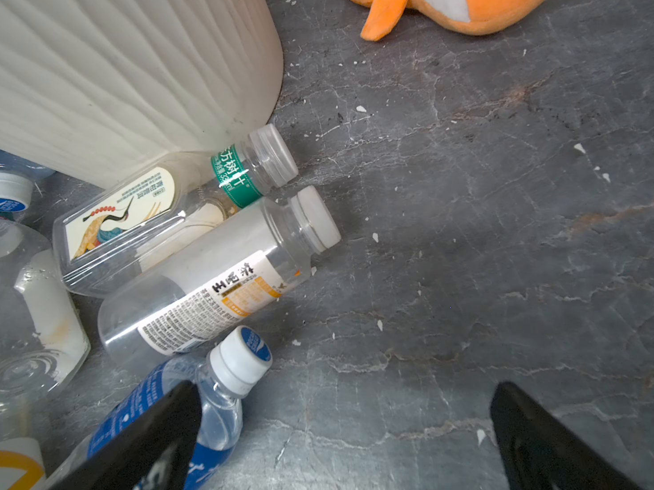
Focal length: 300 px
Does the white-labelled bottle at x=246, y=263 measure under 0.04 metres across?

Nope

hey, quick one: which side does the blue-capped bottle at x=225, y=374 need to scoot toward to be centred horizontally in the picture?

Right

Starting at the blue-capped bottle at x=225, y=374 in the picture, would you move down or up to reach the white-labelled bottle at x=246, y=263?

Up

